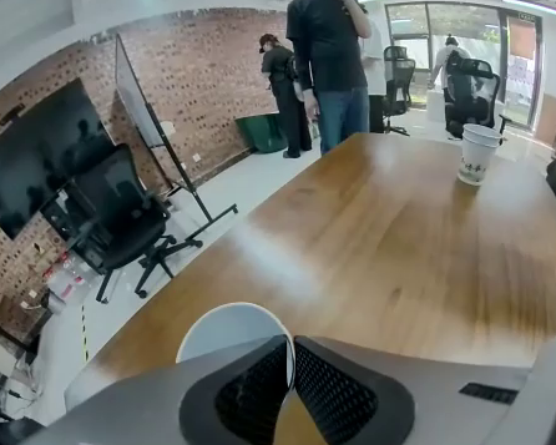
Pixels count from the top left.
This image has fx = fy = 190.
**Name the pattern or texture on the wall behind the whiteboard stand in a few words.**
Exposed brick pattern

**Which is farther out, the surface at x=207, y=197 or the white cup at x=223, y=332? Answer in a sentence.**
Seen from the camera, of the surface at x=207, y=197 and the white cup at x=223, y=332 the further one is the surface at x=207, y=197.

**The surface at x=161, y=91 vs the surface at x=243, y=146, which is nearer the lens? Answer in a sentence.**
Looking at the surface at x=161, y=91 and the surface at x=243, y=146, what sits nearer the lens is the surface at x=161, y=91.

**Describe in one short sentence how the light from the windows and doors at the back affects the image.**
The light from the glass at the back is bright and leaves that area looking washed out.

**What's the depth of the surface at x=292, y=168 in this frame (meters)? Answer in a sentence.**
The surface at x=292, y=168 sits 2.26 m from the camera.

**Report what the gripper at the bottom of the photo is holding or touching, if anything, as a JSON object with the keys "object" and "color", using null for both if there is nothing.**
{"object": "cup", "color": "white"}

